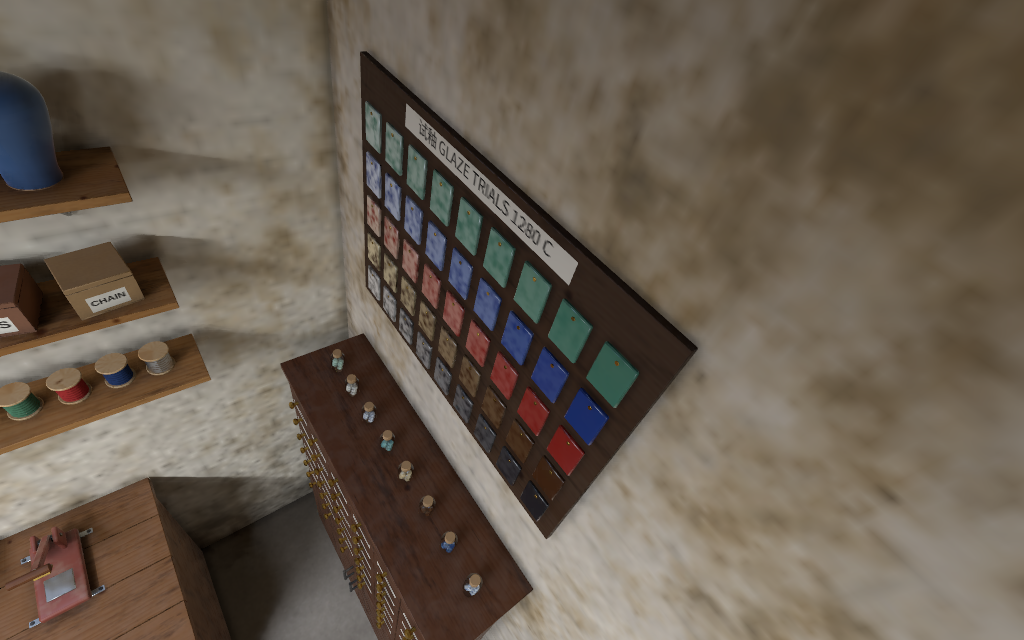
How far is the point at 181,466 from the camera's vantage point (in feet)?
5.93

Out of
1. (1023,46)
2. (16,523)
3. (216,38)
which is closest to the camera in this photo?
(1023,46)

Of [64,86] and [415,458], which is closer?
[64,86]

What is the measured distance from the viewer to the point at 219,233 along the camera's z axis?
1265 millimetres

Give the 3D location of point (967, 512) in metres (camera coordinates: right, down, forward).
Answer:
(0.399, 0.169, 0.409)

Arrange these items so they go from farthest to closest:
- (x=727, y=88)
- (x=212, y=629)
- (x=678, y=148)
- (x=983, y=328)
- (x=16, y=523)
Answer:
(x=212, y=629), (x=16, y=523), (x=678, y=148), (x=727, y=88), (x=983, y=328)

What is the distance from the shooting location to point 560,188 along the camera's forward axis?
0.67m

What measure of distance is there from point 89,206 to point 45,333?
33.1cm

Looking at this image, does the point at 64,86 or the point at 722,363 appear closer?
the point at 722,363

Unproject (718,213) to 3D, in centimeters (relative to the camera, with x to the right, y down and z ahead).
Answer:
(22.0, -11.3, 49.6)

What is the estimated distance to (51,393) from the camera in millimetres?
1195

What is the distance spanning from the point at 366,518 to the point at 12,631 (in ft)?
3.78

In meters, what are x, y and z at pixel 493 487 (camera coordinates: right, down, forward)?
(-0.049, 0.441, 1.228)

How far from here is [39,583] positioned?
1.44 metres

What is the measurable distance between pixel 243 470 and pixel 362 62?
1.85 metres

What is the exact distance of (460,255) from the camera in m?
0.91

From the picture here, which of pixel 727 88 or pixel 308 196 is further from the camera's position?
pixel 308 196

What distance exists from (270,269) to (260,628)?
177.6cm

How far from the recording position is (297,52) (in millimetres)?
1083

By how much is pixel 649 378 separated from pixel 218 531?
2.51 meters

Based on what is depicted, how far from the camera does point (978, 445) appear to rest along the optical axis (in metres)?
0.39

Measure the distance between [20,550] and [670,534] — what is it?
6.681 feet

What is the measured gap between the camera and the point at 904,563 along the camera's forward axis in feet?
1.53
